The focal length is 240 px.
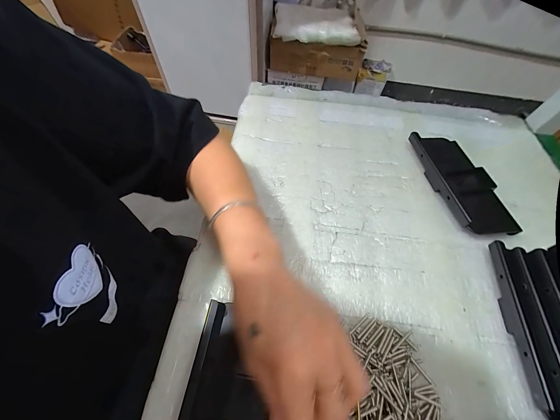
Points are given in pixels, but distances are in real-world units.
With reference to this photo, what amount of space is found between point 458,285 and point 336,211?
17.1 cm

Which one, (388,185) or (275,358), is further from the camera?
(388,185)

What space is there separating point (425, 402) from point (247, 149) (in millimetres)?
375

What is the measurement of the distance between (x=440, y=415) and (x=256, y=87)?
53.5 centimetres

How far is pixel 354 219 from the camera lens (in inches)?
13.08

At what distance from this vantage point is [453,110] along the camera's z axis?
47.4 cm

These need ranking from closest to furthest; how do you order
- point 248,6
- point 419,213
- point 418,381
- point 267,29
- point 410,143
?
1. point 418,381
2. point 419,213
3. point 410,143
4. point 248,6
5. point 267,29

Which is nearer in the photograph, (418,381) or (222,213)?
(222,213)

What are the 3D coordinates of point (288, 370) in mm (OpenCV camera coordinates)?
(5, 94, 142)

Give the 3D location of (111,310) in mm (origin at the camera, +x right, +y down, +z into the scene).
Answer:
(-150, 89, 214)

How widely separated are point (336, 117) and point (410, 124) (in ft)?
0.459

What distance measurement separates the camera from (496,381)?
0.800ft

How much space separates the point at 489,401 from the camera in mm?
235

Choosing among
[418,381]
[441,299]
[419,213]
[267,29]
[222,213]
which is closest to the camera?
[222,213]

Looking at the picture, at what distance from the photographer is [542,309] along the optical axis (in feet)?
0.813

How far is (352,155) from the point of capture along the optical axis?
0.391 metres

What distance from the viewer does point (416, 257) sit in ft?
1.017

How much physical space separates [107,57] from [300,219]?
0.258 m

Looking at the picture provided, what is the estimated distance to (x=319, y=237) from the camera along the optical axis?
1.045ft

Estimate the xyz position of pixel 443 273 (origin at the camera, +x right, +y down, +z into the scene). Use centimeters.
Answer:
(20.5, 8.0, 30.1)

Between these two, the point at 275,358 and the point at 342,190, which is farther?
the point at 342,190

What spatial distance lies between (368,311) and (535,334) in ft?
0.537

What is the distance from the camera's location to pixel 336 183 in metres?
0.363
